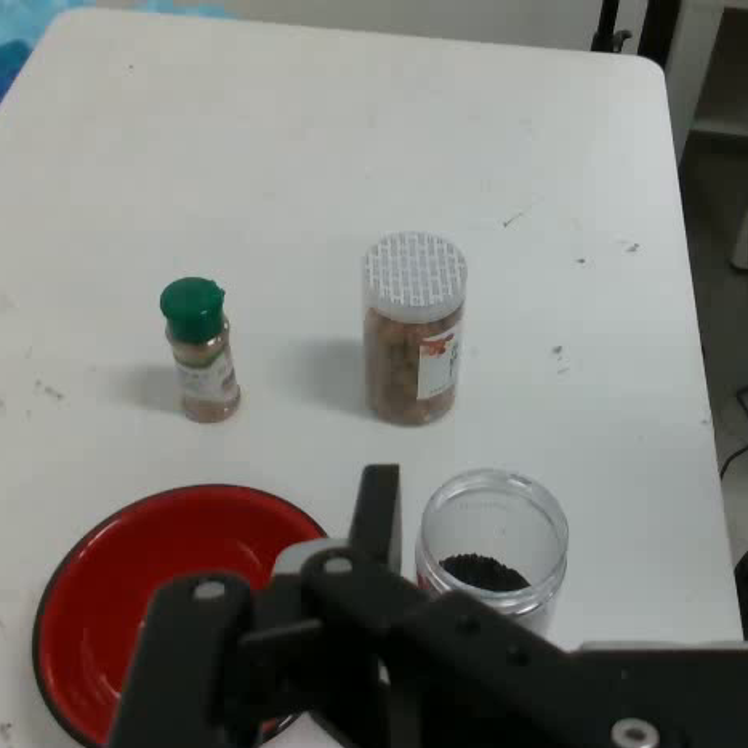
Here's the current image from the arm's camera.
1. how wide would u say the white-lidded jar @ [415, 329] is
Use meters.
0.062m
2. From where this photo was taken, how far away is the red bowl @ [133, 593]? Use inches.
21.1in
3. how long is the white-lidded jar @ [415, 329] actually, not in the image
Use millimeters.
131mm
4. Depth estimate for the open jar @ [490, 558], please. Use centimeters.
40.6cm
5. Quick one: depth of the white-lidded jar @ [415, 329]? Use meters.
0.579m
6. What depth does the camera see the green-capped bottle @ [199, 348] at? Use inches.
23.2in
